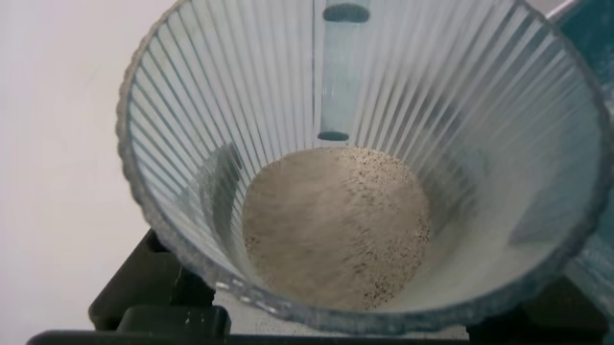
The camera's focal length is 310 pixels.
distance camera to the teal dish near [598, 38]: 184 mm
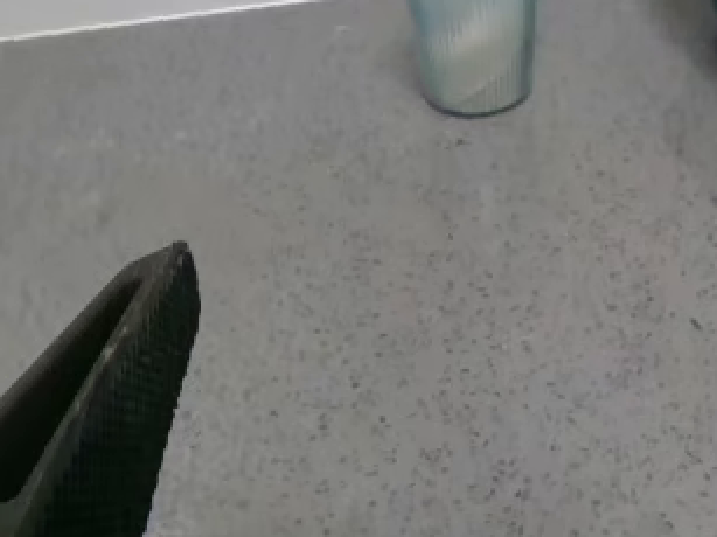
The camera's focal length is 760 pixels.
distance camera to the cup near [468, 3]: 427 mm
